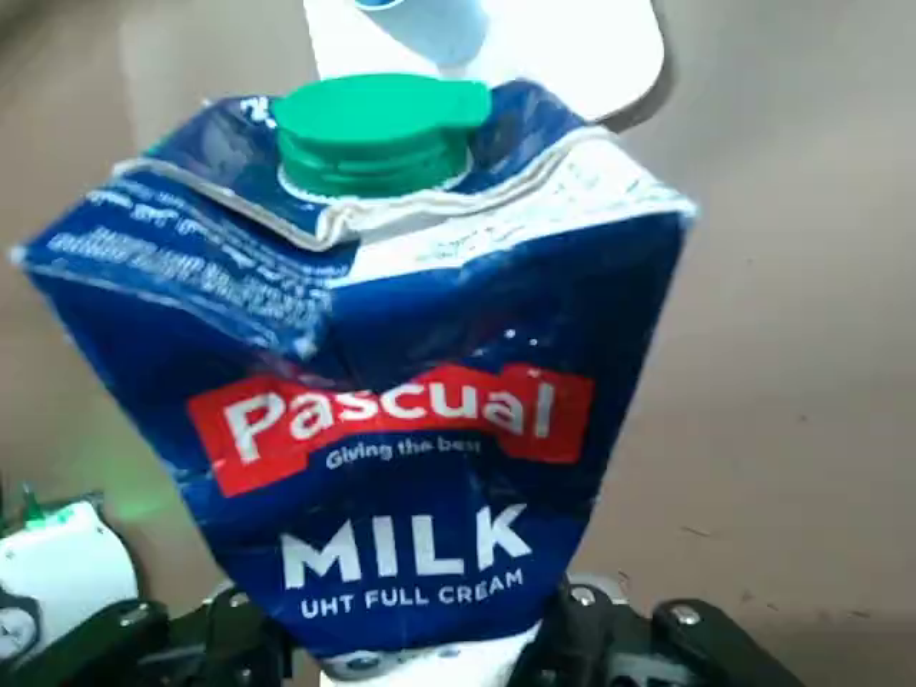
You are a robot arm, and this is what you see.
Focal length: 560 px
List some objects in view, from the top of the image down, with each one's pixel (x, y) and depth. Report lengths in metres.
- light blue cup: [448, 33]; 0.390 m
- white plastic device: [600, 57]; 0.385 m

